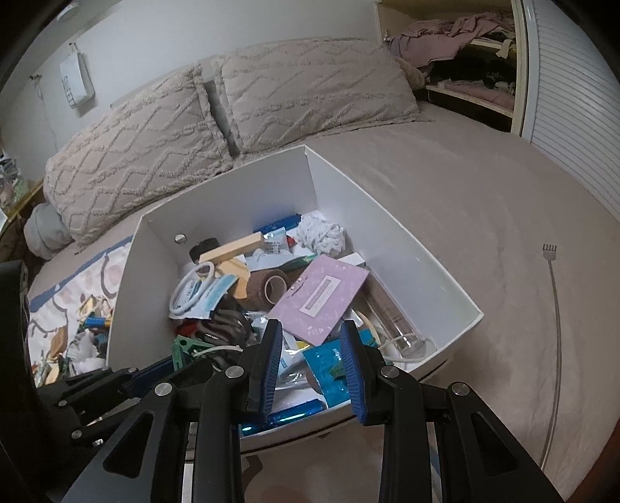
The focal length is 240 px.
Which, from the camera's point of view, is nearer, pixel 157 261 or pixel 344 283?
pixel 344 283

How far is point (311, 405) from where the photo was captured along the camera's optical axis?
187 mm

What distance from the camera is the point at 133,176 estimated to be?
523mm

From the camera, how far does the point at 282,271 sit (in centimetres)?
26.2

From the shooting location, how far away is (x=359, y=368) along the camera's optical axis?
82mm

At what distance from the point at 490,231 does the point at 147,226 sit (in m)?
0.519

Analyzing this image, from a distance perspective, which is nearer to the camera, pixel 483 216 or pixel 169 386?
pixel 169 386

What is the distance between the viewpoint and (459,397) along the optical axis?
5.9cm

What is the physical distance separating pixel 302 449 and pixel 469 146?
75.1cm

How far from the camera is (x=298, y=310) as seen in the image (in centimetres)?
22.3

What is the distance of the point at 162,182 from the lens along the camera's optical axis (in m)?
0.574

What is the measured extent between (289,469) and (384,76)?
0.997 m

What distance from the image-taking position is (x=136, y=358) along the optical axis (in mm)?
165

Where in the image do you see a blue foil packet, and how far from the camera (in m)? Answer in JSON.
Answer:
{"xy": [329, 372], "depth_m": 0.171}

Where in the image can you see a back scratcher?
(556, 310)

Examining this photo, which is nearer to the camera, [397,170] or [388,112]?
[397,170]

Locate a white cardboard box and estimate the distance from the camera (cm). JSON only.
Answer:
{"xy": [233, 182], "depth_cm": 30.4}

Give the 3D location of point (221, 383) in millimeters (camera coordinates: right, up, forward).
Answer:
(-30, -38, 67)

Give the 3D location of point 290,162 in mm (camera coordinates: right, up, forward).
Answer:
(-31, 146, 313)

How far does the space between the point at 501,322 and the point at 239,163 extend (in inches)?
28.09
